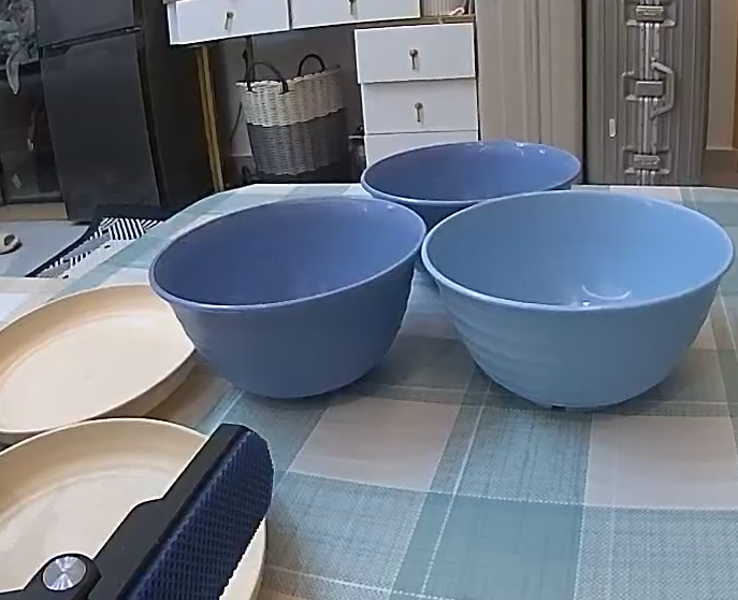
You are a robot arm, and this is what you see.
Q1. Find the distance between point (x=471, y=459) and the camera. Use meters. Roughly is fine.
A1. Roughly 0.36 meters.

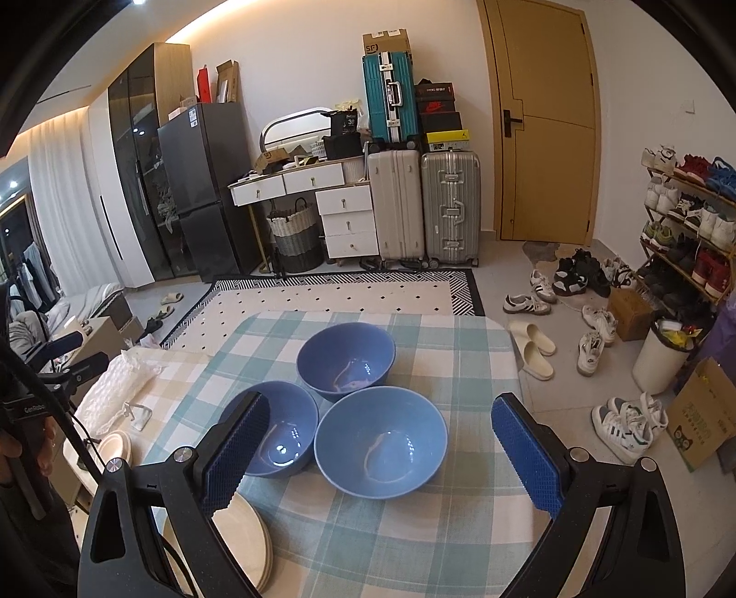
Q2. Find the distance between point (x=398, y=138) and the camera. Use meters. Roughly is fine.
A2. Roughly 1.59 meters.

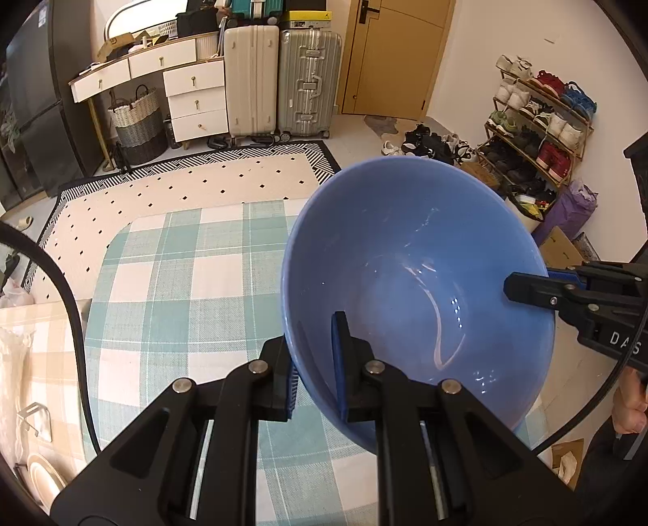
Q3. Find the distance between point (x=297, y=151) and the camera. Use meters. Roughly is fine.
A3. Roughly 1.67 meters.

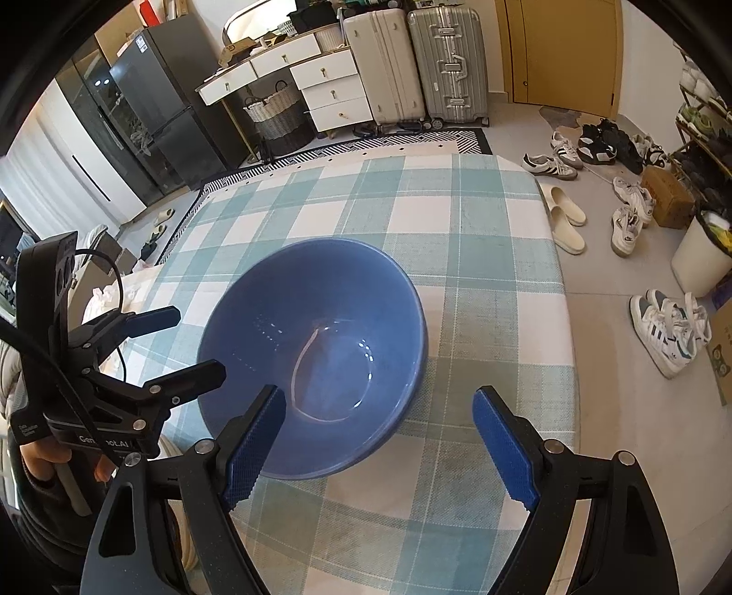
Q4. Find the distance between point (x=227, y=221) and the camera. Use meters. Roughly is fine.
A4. Roughly 0.51 meters.

